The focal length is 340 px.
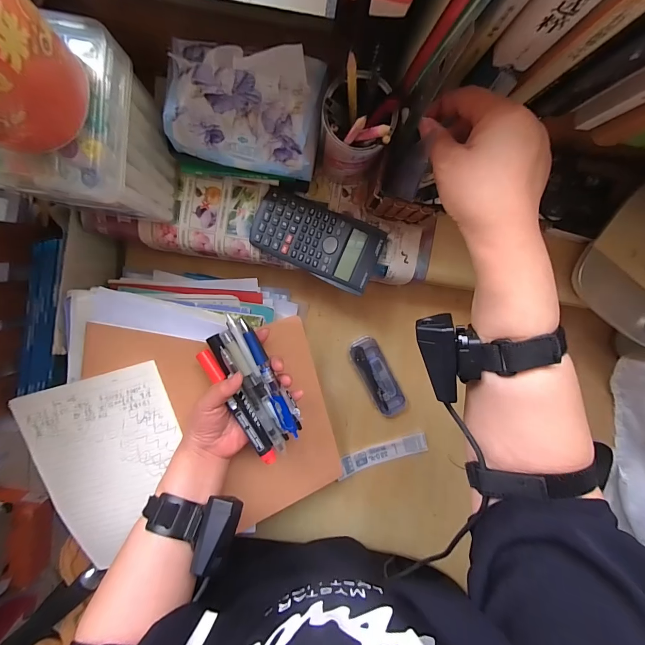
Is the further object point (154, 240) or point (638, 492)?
point (638, 492)

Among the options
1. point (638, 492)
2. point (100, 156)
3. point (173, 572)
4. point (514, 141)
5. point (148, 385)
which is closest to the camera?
point (514, 141)

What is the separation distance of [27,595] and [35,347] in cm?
155.8

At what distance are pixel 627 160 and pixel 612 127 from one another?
0.114 m

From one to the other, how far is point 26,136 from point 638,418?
2.583 ft

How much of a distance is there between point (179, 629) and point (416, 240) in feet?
1.484

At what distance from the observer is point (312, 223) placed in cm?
40.6

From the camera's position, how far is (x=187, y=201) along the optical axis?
0.410 metres

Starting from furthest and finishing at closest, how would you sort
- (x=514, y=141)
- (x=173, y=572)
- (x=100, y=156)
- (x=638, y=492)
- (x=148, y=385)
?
(x=638, y=492), (x=148, y=385), (x=173, y=572), (x=100, y=156), (x=514, y=141)

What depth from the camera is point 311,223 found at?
15.99 inches

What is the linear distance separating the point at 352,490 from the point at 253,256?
1.333ft

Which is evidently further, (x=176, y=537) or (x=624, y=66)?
(x=176, y=537)

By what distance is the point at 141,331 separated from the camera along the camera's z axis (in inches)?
15.80

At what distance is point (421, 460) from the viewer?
0.559m

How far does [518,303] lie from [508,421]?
9.2 cm

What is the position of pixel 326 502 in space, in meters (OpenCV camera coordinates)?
(0.007, 0.294, 0.559)

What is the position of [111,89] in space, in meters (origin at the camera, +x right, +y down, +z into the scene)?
(-0.157, -0.174, 0.258)

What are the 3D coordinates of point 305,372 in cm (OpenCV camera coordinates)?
(-2.3, 6.5, 44.5)

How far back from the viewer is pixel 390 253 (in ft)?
1.388

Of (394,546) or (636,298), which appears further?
(394,546)

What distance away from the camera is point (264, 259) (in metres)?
0.431

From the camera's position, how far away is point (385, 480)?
0.563 m

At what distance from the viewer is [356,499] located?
22.13 inches
